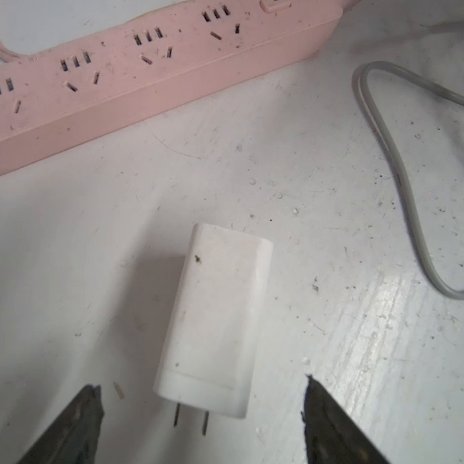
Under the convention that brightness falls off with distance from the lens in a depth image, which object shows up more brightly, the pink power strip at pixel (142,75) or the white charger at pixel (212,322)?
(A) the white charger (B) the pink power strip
A

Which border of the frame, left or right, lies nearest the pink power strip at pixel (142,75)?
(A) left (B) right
A

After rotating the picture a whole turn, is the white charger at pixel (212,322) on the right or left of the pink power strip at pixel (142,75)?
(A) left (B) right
B

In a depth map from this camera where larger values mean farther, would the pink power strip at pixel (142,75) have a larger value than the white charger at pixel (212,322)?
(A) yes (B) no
A

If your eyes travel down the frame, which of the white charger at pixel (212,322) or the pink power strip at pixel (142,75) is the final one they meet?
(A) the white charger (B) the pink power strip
A

